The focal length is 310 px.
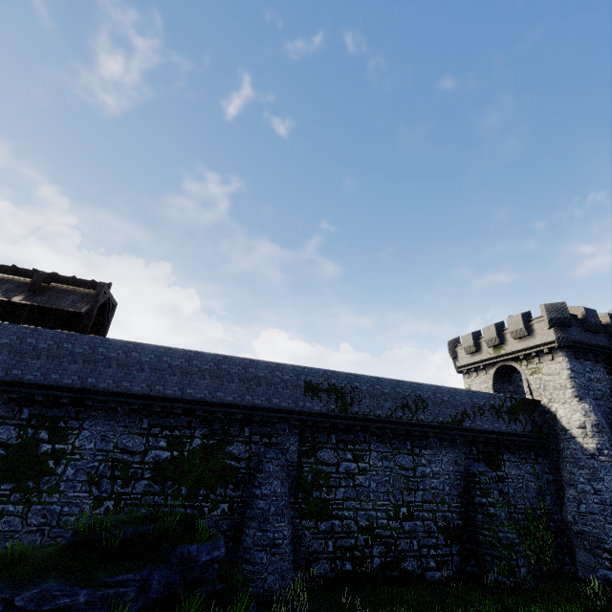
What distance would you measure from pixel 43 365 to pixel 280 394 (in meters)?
11.4

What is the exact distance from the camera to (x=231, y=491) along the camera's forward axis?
15109 millimetres

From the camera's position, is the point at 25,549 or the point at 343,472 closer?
the point at 25,549

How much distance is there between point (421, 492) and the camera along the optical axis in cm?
1797

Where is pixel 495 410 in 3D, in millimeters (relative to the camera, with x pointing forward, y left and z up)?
(21250, -13182, -7271)

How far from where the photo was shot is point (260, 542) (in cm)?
1346

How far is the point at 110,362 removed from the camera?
597 inches

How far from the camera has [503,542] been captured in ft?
54.4

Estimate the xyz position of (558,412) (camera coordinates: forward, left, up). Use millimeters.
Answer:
(21312, -17616, -7426)

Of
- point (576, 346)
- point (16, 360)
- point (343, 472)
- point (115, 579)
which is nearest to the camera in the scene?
point (115, 579)

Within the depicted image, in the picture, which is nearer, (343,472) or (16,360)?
(16,360)

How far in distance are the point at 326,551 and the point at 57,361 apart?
633 inches

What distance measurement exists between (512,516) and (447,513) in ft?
15.9

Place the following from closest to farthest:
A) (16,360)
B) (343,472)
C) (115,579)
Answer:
(115,579), (16,360), (343,472)

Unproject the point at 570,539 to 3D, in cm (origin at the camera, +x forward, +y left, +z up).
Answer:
(1953, -1688, -1492)

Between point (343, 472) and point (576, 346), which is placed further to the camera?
point (576, 346)

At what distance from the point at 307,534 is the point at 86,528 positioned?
32.6ft

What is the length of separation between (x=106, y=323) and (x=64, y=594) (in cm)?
1422

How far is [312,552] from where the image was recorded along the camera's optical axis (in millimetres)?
15188

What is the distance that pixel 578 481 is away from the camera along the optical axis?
752 inches

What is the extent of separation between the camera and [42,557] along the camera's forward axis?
29.5 feet

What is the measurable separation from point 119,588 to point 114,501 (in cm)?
613

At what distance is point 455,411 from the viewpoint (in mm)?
20219
